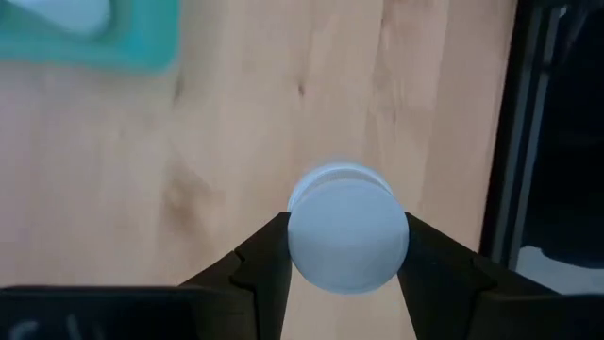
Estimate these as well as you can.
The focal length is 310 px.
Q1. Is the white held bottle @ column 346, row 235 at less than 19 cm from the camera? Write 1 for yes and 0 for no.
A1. 1

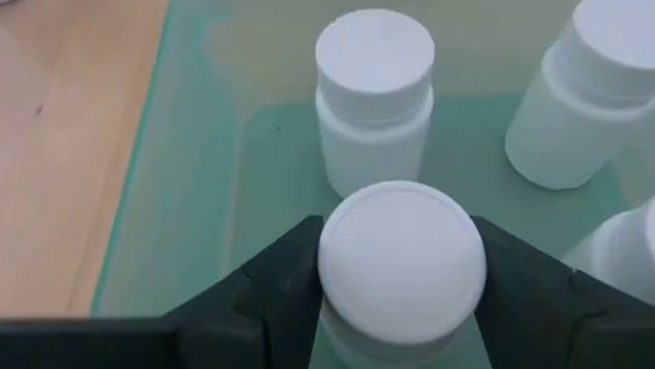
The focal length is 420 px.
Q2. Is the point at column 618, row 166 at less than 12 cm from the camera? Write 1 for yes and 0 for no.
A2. 0

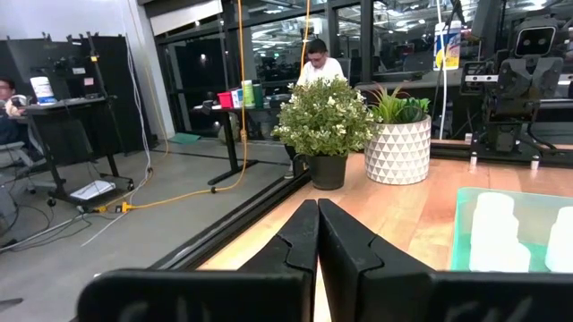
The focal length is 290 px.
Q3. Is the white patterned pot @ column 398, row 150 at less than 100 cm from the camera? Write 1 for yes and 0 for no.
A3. 1

